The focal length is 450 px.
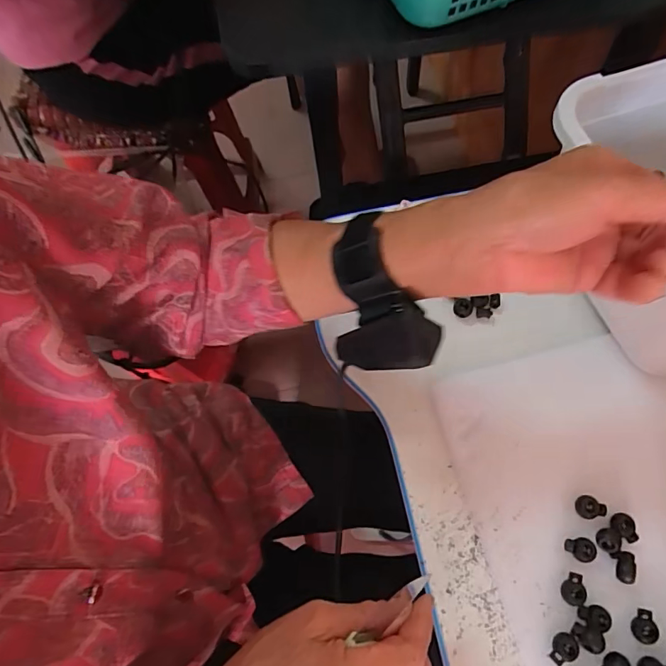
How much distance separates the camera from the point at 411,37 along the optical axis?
41.3 centimetres

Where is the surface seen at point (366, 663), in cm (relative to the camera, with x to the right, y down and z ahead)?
(1.9, 18.1, 23.8)

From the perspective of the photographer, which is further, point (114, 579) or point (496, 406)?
point (496, 406)

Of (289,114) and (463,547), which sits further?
(289,114)

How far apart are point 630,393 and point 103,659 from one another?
1.419ft

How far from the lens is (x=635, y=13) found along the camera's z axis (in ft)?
1.40

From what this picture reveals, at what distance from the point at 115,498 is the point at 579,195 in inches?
13.15

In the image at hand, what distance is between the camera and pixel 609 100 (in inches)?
14.80

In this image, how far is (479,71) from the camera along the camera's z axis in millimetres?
1075

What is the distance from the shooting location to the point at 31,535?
0.26 metres

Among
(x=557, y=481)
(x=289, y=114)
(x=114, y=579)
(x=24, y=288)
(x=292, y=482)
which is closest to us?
(x=24, y=288)

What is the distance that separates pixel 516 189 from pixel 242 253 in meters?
0.18

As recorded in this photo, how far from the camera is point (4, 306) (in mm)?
233

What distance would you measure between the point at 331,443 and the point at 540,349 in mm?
227

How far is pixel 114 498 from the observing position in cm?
31.2

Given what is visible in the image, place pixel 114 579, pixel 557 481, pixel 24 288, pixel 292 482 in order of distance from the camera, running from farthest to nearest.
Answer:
pixel 292 482 > pixel 557 481 > pixel 114 579 > pixel 24 288

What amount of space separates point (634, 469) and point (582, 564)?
0.289 ft

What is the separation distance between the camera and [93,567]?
0.29 m

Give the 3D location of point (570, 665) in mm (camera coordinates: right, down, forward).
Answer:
(171, 239, 299)

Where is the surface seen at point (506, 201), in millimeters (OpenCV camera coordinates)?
(88, -66, 225)

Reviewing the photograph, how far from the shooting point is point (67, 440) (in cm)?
28.5

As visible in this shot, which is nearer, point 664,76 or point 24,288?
point 24,288

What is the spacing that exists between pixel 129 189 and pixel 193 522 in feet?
0.86
